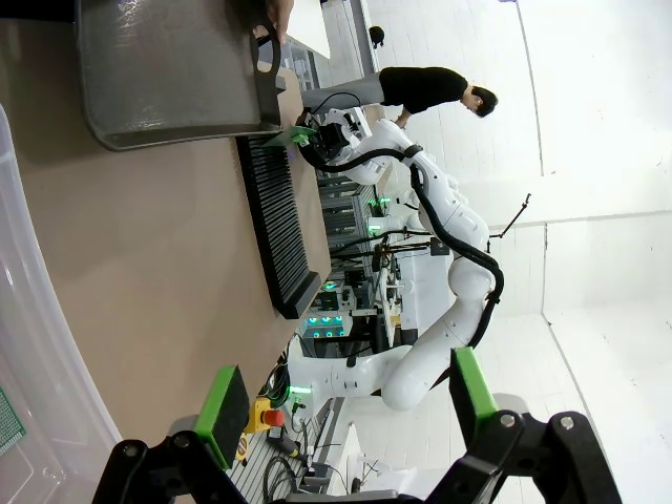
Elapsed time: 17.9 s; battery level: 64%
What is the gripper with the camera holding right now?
Nothing
Depth reading at the spot at pixel [487, 348]? No need to be exact. Tell me briefly.
It's about 414 centimeters away.
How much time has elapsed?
17.9 s
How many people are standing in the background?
One person
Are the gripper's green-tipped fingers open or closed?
The gripper's fingers are open.
When you look at this picture and think about how far things are from the camera, which would you say is nearer, the spot located at [278, 221] or the spot at pixel [89, 25]? Tell me briefly.
The spot at pixel [89, 25] is nearer the lens.
Between the spot located at [32, 348] and the spot at pixel [487, 348], what's the distance? No need to be exact. Tell me briefly.
It's about 452 centimeters.
Which one is farther, camera-wise: the spot at pixel [145, 104] or the spot located at [32, 348]? Tell me briefly.
The spot at pixel [145, 104] is deeper.
